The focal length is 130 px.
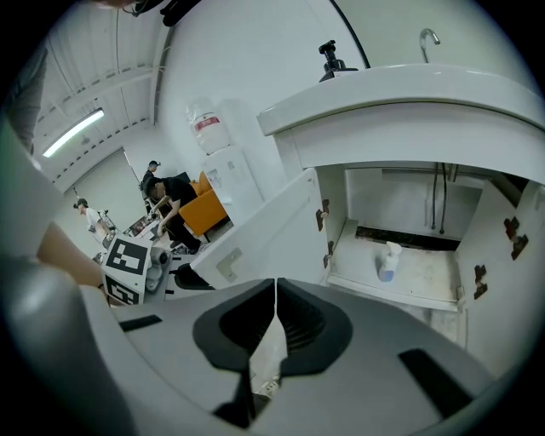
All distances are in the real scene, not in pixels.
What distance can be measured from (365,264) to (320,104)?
585mm

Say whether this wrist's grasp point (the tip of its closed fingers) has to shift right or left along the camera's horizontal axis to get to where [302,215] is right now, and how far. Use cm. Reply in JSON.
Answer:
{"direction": "right", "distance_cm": 6.5}

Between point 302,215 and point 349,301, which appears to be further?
point 302,215

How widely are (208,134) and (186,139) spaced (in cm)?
124.5

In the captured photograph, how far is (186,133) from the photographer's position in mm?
1481

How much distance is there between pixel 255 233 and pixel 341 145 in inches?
8.42

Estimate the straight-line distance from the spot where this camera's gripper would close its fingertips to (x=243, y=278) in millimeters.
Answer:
94

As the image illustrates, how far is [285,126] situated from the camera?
0.21 m

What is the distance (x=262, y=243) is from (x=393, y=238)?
86.9 centimetres

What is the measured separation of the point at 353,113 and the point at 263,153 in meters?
0.88

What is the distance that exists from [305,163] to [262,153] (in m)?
0.79

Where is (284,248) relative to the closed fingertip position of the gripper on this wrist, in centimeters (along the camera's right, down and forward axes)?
(2.5, 0.7, 13.9)

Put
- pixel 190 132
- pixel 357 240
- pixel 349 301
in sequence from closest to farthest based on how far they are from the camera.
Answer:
pixel 349 301, pixel 357 240, pixel 190 132

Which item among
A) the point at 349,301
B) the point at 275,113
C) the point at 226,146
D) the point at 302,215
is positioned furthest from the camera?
the point at 226,146

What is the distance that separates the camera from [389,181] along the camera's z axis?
0.53m

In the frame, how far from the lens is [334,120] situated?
0.585 ft

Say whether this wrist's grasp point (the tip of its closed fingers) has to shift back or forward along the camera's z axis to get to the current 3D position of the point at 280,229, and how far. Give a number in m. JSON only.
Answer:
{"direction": "forward", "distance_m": 0.121}

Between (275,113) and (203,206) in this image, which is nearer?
(275,113)

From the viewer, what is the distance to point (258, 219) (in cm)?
18.7

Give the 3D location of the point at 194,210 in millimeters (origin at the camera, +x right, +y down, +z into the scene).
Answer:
(-941, -78, 1356)

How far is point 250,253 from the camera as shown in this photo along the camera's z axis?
0.19 m

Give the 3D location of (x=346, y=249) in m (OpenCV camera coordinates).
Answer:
(0.339, 0.156, 0.565)

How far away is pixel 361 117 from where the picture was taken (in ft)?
0.49

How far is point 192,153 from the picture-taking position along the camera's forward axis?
68.67 inches

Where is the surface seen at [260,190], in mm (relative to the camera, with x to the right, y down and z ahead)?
(-149, -265, 1232)

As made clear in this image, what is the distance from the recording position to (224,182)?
962 millimetres

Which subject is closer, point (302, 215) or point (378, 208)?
point (302, 215)
